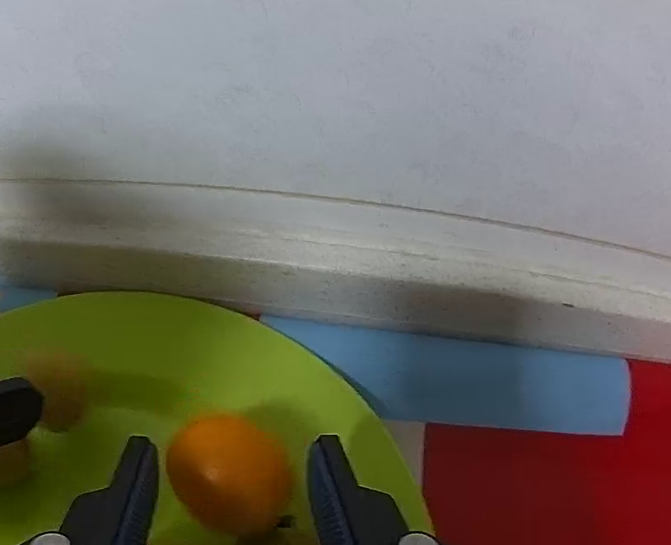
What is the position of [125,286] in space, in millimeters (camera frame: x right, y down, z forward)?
(-82, 5, 187)

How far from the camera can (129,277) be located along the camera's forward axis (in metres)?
0.185

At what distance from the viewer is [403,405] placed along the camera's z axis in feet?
0.594

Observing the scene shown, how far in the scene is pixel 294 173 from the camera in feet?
0.552

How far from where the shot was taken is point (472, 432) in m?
0.178

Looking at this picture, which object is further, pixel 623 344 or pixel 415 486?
pixel 623 344

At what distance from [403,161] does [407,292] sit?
0.047m

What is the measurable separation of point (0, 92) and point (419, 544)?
7.29 inches

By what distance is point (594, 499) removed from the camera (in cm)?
16.2

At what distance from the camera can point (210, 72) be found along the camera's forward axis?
0.469 feet

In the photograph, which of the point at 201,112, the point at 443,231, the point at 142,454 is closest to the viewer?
the point at 142,454

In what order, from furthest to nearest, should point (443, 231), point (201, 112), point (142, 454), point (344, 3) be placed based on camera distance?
1. point (443, 231)
2. point (201, 112)
3. point (344, 3)
4. point (142, 454)

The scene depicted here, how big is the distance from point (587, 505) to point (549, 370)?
0.055m

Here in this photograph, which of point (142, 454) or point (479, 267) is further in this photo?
point (479, 267)

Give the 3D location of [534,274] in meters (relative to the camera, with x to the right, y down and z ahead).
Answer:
(0.075, 0.000, 0.180)

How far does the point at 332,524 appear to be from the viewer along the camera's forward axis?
0.087 meters

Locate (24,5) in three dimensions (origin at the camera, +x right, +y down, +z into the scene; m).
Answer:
(-0.092, -0.088, 0.122)

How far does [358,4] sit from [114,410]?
0.155 meters

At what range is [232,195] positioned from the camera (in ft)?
0.575

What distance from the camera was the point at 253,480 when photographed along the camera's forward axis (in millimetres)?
100

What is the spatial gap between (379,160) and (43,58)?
0.382 feet

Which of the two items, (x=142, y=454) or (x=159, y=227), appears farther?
(x=159, y=227)

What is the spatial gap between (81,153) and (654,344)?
24.3 cm
